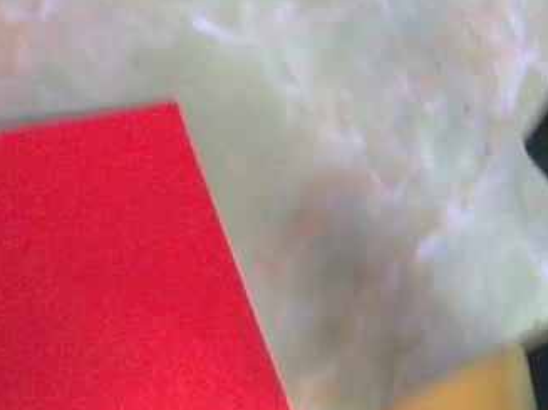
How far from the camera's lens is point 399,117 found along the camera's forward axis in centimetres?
25.0

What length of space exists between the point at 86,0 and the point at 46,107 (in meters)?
0.04

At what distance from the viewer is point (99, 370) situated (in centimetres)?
15.7

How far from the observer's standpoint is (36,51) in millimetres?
167

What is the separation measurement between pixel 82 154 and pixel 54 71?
0.076 feet

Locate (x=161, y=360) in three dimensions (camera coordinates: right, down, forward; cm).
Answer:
(-3.0, 4.1, 16.9)

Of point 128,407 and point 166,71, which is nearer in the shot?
point 128,407

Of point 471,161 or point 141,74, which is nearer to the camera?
point 141,74

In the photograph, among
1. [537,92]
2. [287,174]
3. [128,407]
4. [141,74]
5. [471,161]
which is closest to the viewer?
[128,407]

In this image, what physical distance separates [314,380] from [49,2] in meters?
0.13

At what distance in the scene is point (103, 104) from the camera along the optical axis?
0.18 meters

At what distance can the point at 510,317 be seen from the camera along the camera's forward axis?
26.5 cm

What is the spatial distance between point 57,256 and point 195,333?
43mm

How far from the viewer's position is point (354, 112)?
0.774ft

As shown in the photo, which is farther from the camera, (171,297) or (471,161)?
(471,161)

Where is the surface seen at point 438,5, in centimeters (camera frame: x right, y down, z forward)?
(6.5, -8.0, 28.1)

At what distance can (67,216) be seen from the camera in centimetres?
16.2

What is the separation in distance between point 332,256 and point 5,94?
11.0cm

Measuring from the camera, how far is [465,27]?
0.950ft

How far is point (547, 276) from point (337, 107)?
0.410 feet

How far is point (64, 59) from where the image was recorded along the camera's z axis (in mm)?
172

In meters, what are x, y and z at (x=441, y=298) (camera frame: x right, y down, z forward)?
(0.060, 0.034, 0.242)

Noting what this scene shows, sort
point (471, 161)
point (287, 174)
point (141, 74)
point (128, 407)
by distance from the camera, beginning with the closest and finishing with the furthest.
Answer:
1. point (128, 407)
2. point (141, 74)
3. point (287, 174)
4. point (471, 161)
